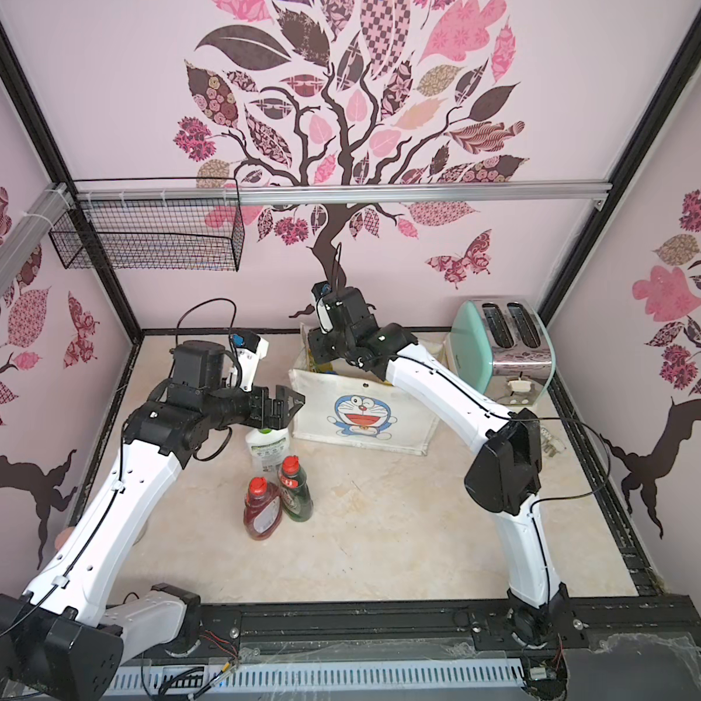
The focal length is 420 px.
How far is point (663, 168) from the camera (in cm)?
86.7
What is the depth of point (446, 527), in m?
0.875
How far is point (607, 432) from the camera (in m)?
1.018
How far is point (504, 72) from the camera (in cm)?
79.2
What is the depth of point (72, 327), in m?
0.987
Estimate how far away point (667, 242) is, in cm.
82.3
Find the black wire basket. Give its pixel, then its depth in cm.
(193, 224), 97.2 cm
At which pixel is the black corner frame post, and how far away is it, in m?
(27, 99), 0.776 m
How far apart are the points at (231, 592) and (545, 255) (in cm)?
111.6
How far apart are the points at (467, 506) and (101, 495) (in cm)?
73.3
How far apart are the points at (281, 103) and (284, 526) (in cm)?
84.4
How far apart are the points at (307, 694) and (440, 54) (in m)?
1.129
